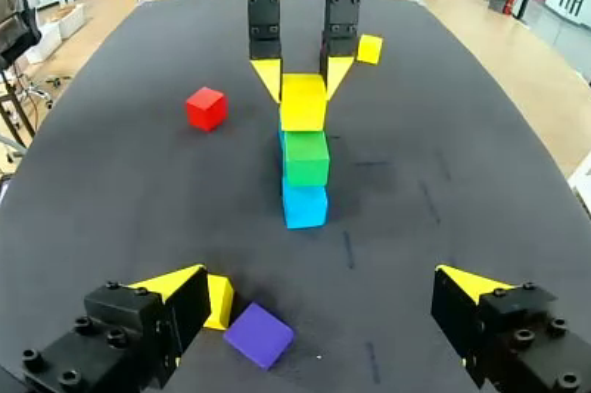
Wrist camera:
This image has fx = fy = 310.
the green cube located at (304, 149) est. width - 1.2 inches
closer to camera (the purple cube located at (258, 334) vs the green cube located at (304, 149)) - the purple cube
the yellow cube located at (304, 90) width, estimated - 1.2 inches
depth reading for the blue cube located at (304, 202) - 8.8 inches
